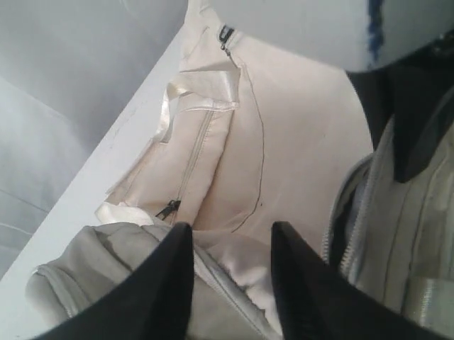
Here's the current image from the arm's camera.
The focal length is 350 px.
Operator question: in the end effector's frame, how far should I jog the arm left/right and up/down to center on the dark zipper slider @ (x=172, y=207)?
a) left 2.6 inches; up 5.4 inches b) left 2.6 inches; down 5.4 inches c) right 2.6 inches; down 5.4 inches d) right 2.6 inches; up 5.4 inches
b)
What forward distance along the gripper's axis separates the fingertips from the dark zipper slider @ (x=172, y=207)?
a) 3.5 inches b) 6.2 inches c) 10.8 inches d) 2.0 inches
c)
